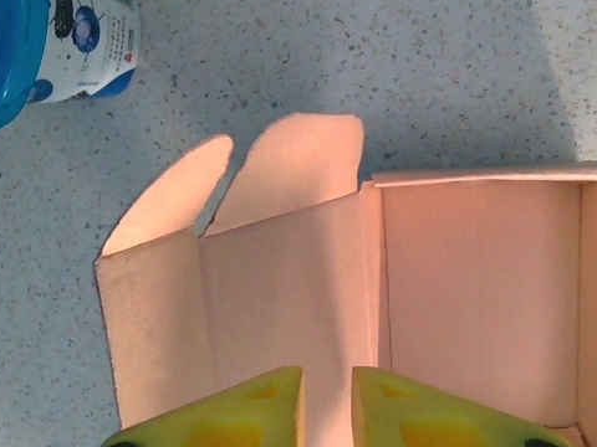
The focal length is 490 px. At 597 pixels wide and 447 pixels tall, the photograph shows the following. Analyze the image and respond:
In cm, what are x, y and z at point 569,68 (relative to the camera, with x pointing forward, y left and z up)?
(22.5, -13.0, 7.5)

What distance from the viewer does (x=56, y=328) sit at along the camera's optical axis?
334 millimetres

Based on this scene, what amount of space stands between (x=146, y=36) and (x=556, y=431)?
315mm

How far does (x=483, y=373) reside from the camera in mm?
264

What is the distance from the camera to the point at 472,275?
256 millimetres

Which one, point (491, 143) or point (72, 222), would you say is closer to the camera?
point (491, 143)

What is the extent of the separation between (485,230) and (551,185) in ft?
0.127

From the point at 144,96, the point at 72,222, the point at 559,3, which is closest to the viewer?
the point at 559,3

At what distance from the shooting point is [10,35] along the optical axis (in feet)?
0.606

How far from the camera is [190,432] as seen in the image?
7.1 cm

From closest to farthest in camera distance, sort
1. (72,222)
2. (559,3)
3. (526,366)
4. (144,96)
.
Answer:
(559,3) → (526,366) → (144,96) → (72,222)

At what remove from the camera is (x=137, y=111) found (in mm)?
288

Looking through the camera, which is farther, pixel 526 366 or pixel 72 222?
pixel 72 222

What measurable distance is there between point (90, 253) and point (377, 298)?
184 millimetres

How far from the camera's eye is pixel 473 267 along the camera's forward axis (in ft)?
0.836

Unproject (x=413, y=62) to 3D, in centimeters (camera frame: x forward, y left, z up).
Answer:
(24.3, -5.9, 8.2)

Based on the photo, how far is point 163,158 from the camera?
0.289m

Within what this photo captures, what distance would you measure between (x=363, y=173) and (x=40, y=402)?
279 mm

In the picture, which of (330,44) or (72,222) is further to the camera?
(72,222)

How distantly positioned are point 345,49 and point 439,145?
7.1 centimetres

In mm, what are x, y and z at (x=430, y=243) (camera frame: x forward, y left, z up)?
(258, -71, -11)

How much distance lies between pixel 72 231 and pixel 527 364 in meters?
0.282

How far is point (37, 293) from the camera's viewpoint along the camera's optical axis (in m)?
0.332
